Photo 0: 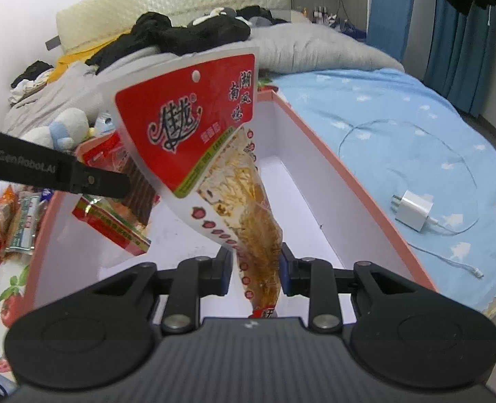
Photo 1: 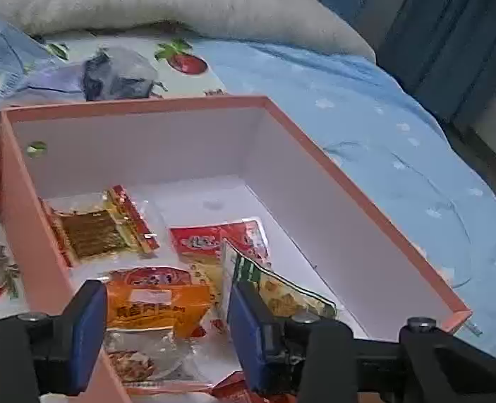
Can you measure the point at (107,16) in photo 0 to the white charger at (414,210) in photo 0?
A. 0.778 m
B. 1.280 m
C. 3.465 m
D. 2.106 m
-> D
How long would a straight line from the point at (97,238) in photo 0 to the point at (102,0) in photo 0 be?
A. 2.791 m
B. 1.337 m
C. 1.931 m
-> C
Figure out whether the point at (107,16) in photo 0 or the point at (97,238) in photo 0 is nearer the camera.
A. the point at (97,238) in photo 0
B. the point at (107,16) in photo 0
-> A
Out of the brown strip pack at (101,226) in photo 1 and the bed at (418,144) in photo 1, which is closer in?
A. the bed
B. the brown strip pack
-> B
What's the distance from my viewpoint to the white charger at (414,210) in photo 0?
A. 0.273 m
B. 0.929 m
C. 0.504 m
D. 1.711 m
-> A
